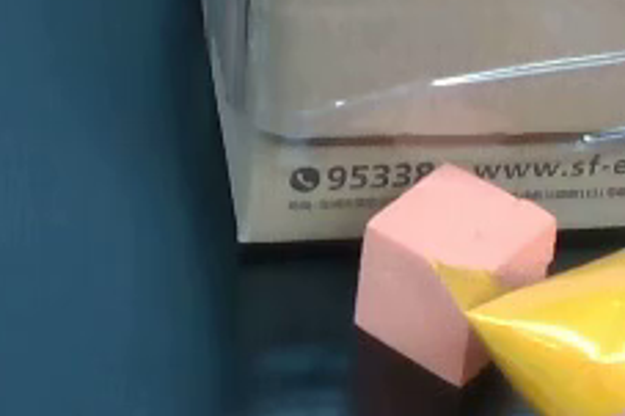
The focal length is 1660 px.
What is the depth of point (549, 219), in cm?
42.3
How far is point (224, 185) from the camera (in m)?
0.489
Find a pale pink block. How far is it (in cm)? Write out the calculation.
Location: (458, 221)
Edges: (396, 347), (494, 187)
Size in the image = √((494 − 396)² + (347 − 187)²) = 188 px
Physical size ≈ 4.9 cm
Distance = focal length × physical size ÷ size in the image = 1660 × 4.9 ÷ 188 = 43.3 cm
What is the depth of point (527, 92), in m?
0.435
